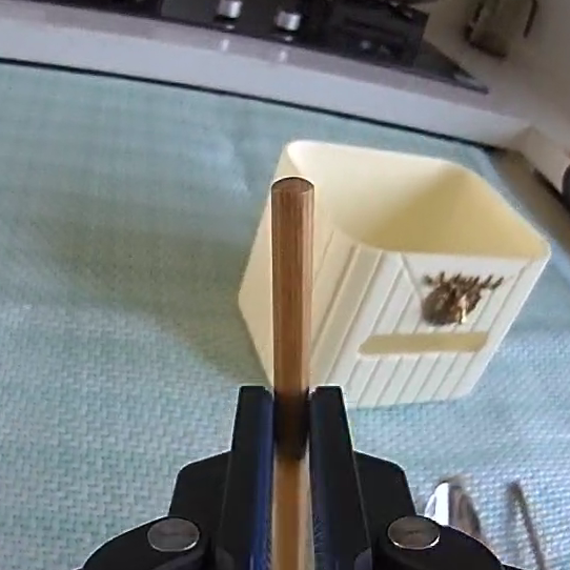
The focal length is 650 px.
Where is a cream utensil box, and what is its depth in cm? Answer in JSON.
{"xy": [426, 268], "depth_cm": 34.7}
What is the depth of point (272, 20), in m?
0.944
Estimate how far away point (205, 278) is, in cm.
48.0
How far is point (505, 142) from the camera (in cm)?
91.0
